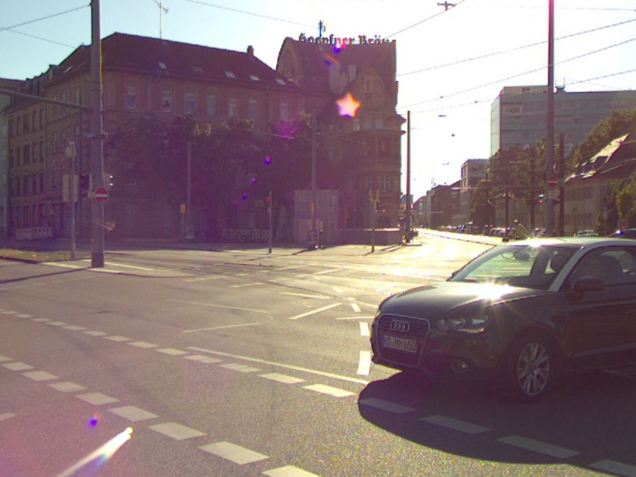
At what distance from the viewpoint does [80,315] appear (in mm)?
12323

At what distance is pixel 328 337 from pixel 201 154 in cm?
5670

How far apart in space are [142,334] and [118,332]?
0.38m

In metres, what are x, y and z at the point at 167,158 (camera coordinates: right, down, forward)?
(-12.89, -6.60, 64.76)

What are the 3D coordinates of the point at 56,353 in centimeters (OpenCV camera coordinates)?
(-303, 129, 864)

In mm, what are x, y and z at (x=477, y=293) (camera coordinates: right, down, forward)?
(1412, 480, 7213)

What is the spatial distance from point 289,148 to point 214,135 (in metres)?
7.65

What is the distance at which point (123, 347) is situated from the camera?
361 inches

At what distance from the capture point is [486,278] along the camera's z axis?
7673mm

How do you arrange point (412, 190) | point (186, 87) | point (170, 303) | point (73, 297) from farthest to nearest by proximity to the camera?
1. point (412, 190)
2. point (186, 87)
3. point (73, 297)
4. point (170, 303)

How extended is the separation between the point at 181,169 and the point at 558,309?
5842cm

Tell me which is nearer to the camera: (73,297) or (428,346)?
(428,346)

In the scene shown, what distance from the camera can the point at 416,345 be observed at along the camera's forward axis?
7336mm

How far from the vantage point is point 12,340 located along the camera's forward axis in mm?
9723

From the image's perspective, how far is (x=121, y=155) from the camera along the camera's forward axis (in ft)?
215

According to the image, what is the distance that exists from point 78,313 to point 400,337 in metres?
6.99

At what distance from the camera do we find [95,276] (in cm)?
2030

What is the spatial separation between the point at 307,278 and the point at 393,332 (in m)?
13.6

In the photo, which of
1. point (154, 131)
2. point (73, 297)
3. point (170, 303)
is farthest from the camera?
point (154, 131)

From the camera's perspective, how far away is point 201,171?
65.0m

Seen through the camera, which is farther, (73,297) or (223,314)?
(73,297)

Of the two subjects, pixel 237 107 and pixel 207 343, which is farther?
pixel 237 107

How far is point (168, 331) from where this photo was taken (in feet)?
34.7
